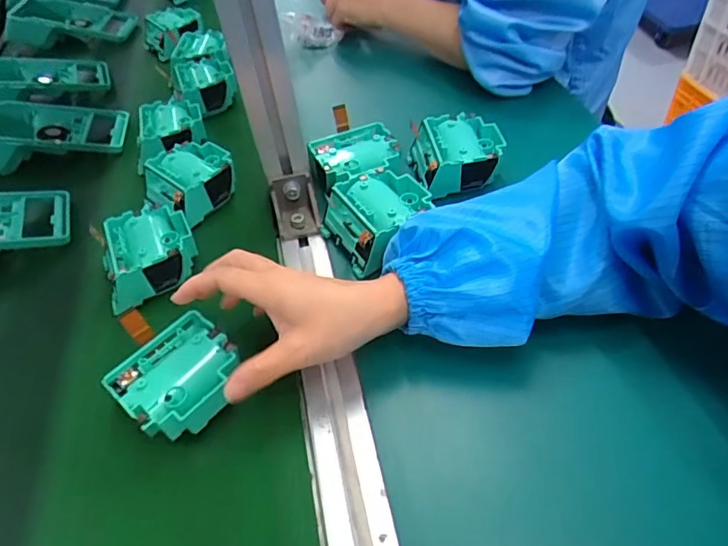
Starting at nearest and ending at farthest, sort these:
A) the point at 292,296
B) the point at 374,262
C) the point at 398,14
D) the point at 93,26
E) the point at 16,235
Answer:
1. the point at 292,296
2. the point at 374,262
3. the point at 16,235
4. the point at 398,14
5. the point at 93,26

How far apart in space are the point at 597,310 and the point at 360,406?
16.9cm

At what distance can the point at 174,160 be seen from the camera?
0.50 meters

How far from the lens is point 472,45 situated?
537 millimetres

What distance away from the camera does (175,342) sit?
1.148 feet

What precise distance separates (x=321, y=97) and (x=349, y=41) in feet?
0.29

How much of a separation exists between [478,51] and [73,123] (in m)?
0.47

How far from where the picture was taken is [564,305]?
0.34 m

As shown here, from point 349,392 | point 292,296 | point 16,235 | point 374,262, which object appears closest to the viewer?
point 292,296

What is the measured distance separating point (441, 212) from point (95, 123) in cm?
48.1

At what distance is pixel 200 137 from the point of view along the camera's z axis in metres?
0.57

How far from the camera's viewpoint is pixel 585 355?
36.0 centimetres

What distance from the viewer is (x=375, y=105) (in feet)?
2.21

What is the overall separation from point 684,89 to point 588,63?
0.78m

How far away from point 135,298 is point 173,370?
0.369 feet

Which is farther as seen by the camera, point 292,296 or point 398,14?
point 398,14

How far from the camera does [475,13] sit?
0.51 meters

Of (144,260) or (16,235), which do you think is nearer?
(144,260)

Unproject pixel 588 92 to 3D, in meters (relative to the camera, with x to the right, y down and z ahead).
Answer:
(0.272, -0.219, 0.632)

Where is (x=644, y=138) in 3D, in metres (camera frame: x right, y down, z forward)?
(0.201, -0.096, 0.373)

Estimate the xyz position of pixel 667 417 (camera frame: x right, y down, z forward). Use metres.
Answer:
(0.197, 0.094, 0.338)

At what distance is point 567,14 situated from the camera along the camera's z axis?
0.50 meters
